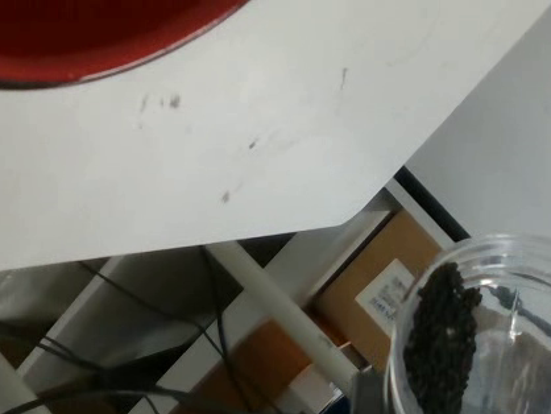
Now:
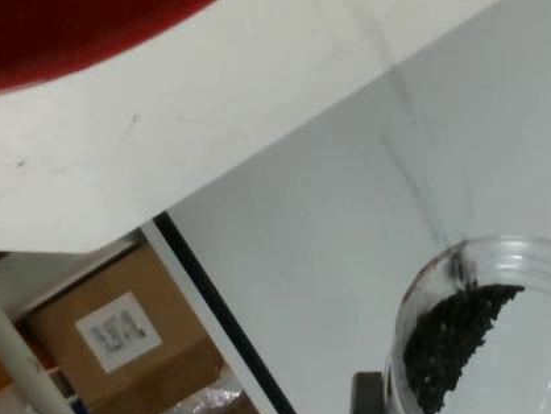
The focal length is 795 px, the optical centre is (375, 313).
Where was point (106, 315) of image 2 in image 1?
[379, 285]
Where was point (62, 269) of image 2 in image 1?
[334, 249]
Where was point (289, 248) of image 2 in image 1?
[539, 178]
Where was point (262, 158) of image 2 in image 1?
[494, 93]
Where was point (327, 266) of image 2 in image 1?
out of view
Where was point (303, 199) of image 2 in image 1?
[544, 123]
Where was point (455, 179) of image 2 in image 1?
out of view
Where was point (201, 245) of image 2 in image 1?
[450, 198]
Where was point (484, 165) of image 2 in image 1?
out of view
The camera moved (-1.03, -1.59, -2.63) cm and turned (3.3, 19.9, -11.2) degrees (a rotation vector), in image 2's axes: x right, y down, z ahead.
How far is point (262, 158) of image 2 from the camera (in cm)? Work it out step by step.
In image 1: (494, 93)
Lens distortion: small
With the camera's turn undone = (494, 93) rotated by (-3.3, -19.9, 11.2) degrees = (253, 142)
Shift in y = 142 - 158 = -16 px
Pixels from centre = 142 - 313 = -171 px
Depth = (focal length * move down - pixels from centre * move ahead) / shift = (795 * (-1.59) - (-171) * (-2.63)) / (-16) = (-1264.05 - 449.73) / (-16) = -1713.78 / (-16) = 107.1 cm
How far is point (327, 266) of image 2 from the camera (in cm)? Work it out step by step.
In image 1: out of view, so can't triangulate
Depth ~ 107.2 cm
